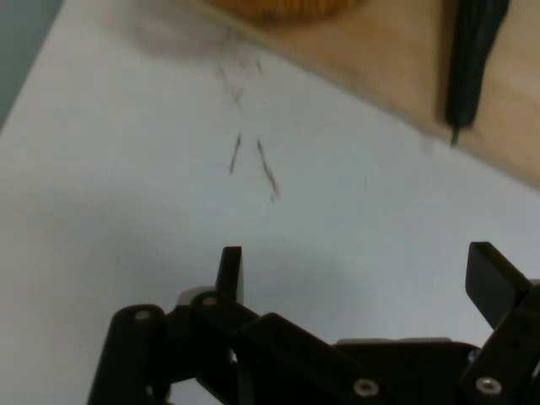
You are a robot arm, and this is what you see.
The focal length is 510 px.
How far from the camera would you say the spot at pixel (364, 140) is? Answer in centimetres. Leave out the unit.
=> 33.9
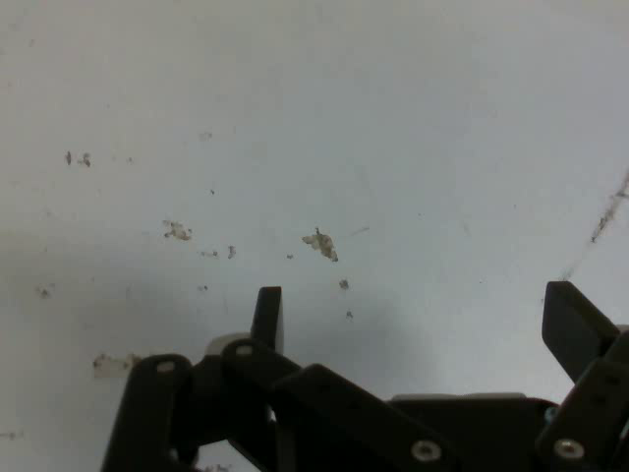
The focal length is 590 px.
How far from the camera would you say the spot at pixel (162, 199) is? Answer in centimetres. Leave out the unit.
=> 28.8
